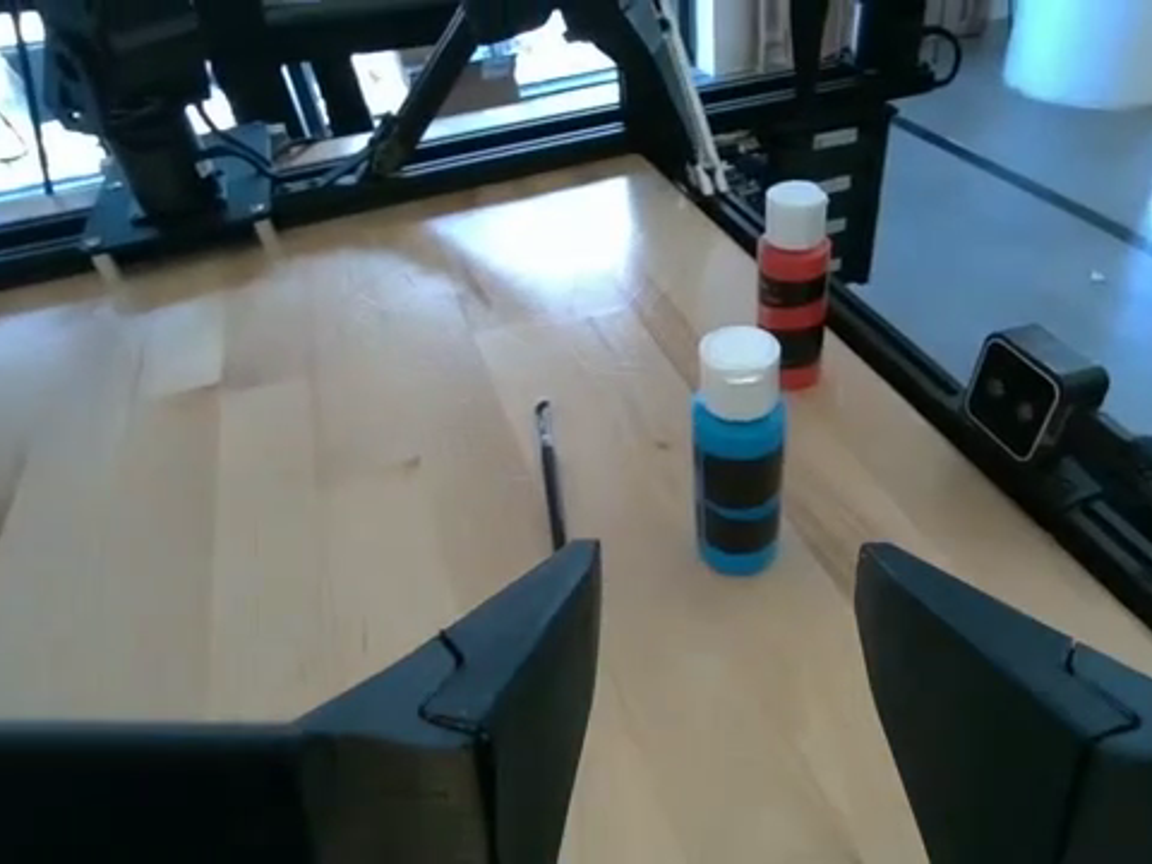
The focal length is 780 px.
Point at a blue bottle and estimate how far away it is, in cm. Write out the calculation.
Position in the image: (738, 457)
Edges: (692, 450), (783, 450)
Apparent span = 783 − 692 = 91 px
Real span ≈ 3.2 cm
Depth = focal length × real span ÷ apparent span = 780 × 3.2 ÷ 91 = 27.4 cm
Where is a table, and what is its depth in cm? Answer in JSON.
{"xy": [361, 361], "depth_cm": 44.3}
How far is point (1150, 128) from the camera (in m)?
2.643
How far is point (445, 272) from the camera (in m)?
0.516
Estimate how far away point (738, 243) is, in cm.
53.9
